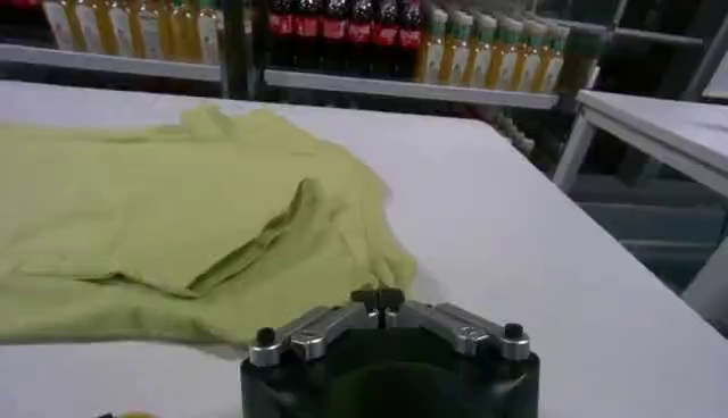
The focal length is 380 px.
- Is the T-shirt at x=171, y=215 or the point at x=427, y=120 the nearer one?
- The T-shirt at x=171, y=215 sits closer.
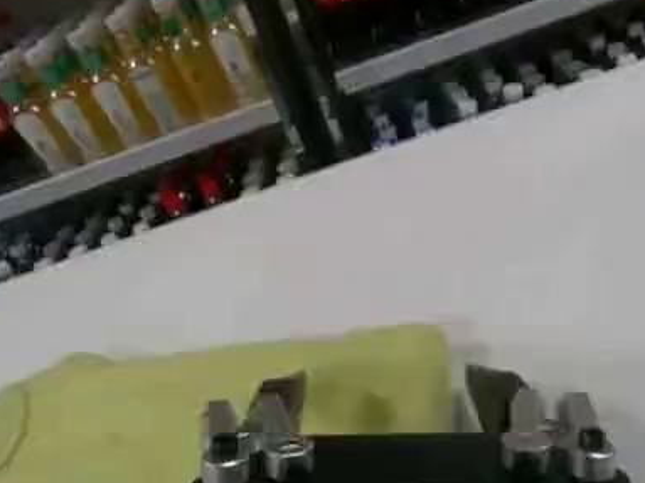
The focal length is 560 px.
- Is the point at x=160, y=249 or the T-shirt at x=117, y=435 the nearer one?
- The T-shirt at x=117, y=435 sits closer.
